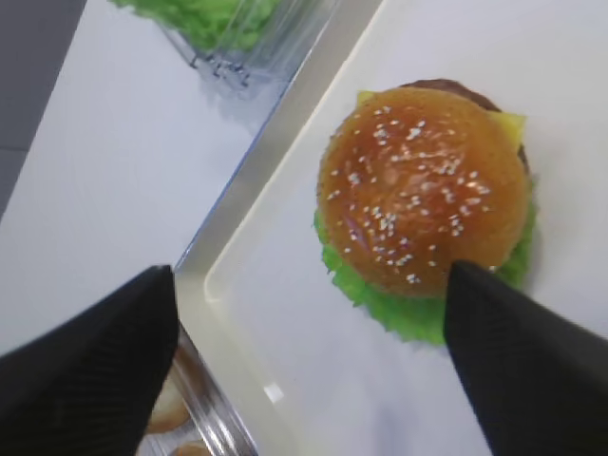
From the look of it, the hamburger seen at [425, 203] is 0.18 m from the camera.
Comparing the spot at [409, 239] and the spot at [333, 278], the more distant object is the spot at [333, 278].
Along the camera's viewing axis, the spot at [196, 86] is 0.38 m out.
The distance from the camera to the spot at [536, 48] comes out to 0.22 m.
The spot at [274, 109] appears at a camera distance of 0.29 m.
